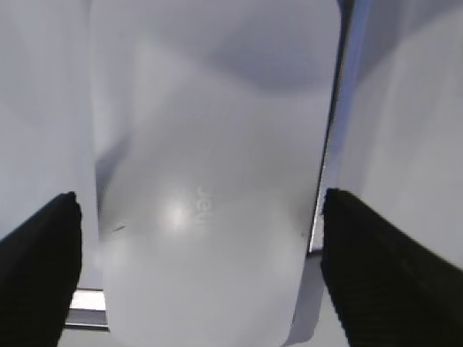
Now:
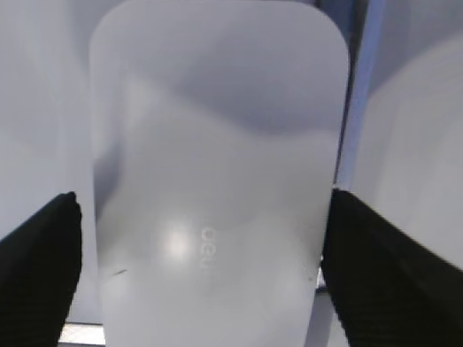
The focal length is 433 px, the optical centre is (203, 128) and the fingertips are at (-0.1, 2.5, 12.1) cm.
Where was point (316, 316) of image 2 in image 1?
[307, 280]
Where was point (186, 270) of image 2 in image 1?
[183, 233]
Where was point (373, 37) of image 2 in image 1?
[365, 3]
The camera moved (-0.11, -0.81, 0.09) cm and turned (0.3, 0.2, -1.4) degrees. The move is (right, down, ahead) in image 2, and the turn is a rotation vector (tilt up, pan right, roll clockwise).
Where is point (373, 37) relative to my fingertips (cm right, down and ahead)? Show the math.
Same point in image 1: (365, 3)
Lens distortion: small
Without the rotation = (365, 3) rotated by (-0.3, -0.2, 1.4) degrees = (366, 10)
Shift in y = 10 - 37 = -27 px
Pixels from centre = 10 - 128 = -118 px
Depth = (focal length * move down - pixels from centre * move ahead) / shift = (433 * (-0.81) - (-118) * 0.09) / (-27) = (-350.73 - (-10.62)) / (-27) = -340.11 / (-27) = 12.6 cm
Right of the camera = (x - centre x) * depth / focal length = (373 - 203) * 12.6 / 433 = 4.9 cm
Down from the camera = (y - centre y) * depth / focal length = (37 - 128) * 12.6 / 433 = -2.6 cm
Offset = (right, down, depth) - fingertips = (4.9, -2.6, 12.6) - (-0.1, 2.5, 12.1) = (5.0, -5.1, 0.5) cm
If I closed now, would that point be between the fingertips? no
